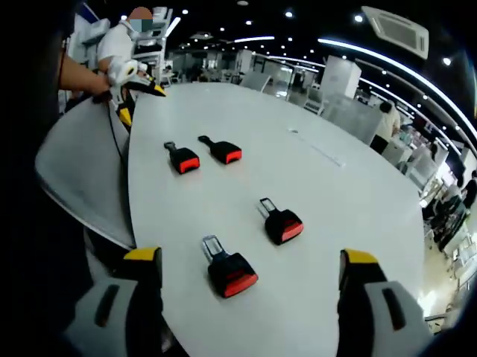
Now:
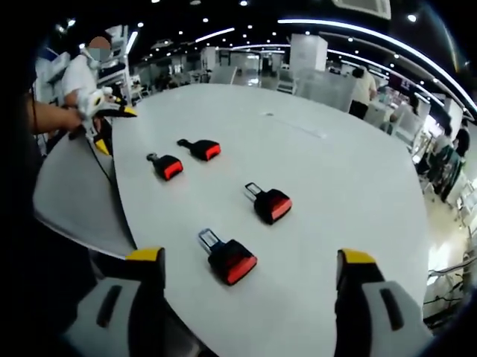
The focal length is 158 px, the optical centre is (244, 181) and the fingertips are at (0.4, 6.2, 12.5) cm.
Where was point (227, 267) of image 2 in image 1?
[226, 280]
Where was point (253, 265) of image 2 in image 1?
[253, 282]
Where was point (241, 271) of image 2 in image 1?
[240, 286]
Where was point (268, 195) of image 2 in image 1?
[282, 215]
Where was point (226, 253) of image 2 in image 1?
[228, 266]
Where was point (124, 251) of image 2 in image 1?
[120, 236]
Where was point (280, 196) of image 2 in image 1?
[294, 219]
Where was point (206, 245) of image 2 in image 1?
[209, 253]
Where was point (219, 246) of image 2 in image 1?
[222, 257]
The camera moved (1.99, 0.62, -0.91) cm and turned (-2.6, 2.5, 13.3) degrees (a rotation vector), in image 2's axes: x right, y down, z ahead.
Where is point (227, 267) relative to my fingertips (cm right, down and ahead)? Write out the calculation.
Same point in image 1: (226, 280)
Lens distortion: too large to triangulate
Depth by eye: about 16.7 cm
Right of the camera: about -2.0 cm
Down from the camera: about 10.1 cm
From the fingertips = (right, down, depth) - fingertips = (-2.0, 10.1, 16.7) - (0.4, 6.2, 12.5) = (-2.4, 3.9, 4.2) cm
Between the fingers? no
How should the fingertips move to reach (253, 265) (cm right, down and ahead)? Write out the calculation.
Same point in image 1: (253, 282)
Lens distortion: too large to triangulate
Depth by eye: about 17.8 cm
Right of the camera: about 1.1 cm
Down from the camera: about 10.5 cm
From the fingertips = (right, down, depth) - fingertips = (1.1, 10.5, 17.8) - (0.4, 6.2, 12.5) = (0.7, 4.3, 5.3) cm
Between the fingers? no
